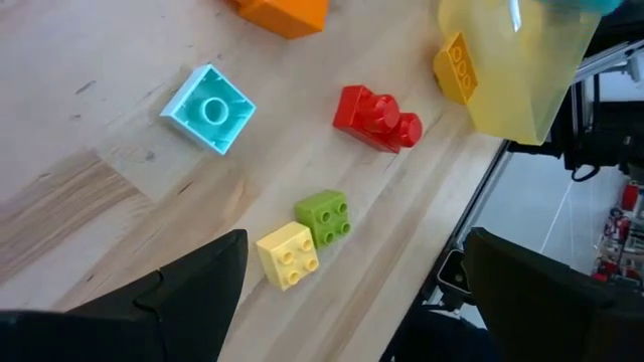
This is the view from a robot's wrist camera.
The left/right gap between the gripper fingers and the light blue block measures 6.8 cm to the left.
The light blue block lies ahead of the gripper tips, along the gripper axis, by 6.8 cm.
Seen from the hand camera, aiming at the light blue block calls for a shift up.
